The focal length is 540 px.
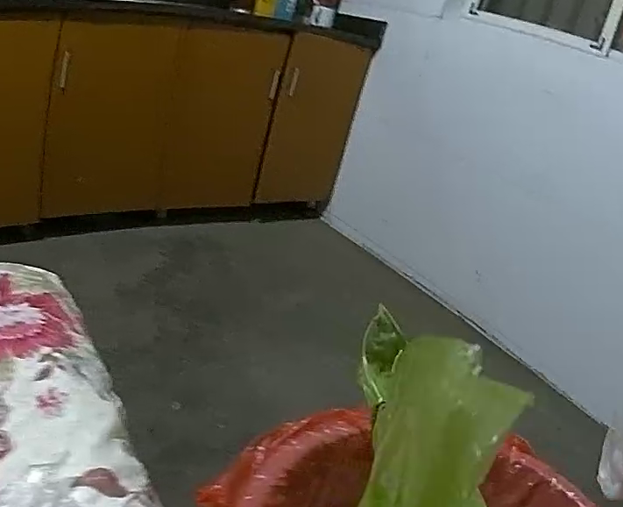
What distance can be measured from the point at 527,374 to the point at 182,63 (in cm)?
144.7

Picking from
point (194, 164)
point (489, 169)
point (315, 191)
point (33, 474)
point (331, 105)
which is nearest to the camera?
point (33, 474)

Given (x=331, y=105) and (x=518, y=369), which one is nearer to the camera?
(x=518, y=369)

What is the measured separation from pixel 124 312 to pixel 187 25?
90.1cm

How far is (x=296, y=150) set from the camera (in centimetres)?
204.5

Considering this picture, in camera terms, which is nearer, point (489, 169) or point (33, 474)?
point (33, 474)

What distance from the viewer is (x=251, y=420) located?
3.551 feet

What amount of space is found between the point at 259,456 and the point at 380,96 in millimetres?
1846

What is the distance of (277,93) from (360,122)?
1.265ft

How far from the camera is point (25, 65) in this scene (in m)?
1.341

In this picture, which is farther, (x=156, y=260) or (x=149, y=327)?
(x=156, y=260)

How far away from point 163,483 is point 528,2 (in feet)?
6.148

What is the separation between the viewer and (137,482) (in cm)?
28.4

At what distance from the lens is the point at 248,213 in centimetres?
214.1

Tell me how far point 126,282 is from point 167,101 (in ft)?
1.969

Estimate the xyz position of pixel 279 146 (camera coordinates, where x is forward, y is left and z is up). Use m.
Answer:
(1.998, 0.123, 0.401)

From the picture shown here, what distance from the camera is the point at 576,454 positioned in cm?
117.2

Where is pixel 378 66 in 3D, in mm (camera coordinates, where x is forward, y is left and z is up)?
(2008, -237, 738)

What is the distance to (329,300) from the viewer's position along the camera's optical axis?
1657 millimetres

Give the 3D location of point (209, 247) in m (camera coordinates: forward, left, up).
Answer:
(1.814, 0.345, 0.026)

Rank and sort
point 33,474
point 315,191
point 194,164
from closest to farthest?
1. point 33,474
2. point 194,164
3. point 315,191

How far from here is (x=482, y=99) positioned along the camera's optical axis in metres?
1.643

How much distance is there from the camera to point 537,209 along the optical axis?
1.497 metres
